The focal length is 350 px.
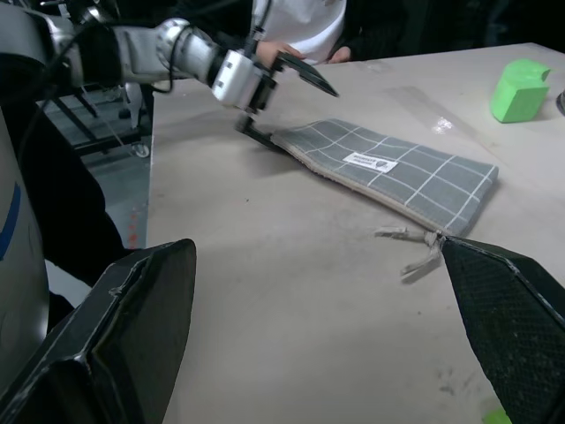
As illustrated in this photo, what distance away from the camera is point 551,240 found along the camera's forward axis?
28.2 cm

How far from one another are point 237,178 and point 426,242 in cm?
19.3

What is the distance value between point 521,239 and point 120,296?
31.6 cm

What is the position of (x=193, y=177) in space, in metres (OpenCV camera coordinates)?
(-0.091, -0.038, 0.375)

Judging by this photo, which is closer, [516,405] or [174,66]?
[516,405]

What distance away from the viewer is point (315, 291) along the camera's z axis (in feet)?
0.832

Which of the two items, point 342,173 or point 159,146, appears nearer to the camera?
point 342,173

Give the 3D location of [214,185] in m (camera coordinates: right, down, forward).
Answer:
(-0.065, -0.027, 0.361)

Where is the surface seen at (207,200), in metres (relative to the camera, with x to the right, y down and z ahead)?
(-0.070, -0.012, 0.343)

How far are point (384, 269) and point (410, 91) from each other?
0.357 metres

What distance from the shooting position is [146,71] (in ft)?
1.230

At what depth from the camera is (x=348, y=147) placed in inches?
15.53

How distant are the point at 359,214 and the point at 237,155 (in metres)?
0.163

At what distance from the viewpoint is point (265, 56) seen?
13.42 inches

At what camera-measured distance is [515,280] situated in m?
0.070

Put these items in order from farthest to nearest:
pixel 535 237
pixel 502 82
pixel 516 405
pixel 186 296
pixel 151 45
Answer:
pixel 502 82
pixel 151 45
pixel 535 237
pixel 186 296
pixel 516 405

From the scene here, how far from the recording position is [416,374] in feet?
0.662

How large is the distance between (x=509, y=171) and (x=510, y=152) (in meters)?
0.044

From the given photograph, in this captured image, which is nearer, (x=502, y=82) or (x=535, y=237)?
(x=535, y=237)

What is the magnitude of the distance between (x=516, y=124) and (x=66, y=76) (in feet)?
1.665

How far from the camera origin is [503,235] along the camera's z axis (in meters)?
0.287

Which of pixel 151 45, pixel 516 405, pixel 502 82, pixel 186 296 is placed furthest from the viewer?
pixel 502 82

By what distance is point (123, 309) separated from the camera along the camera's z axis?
0.062 meters
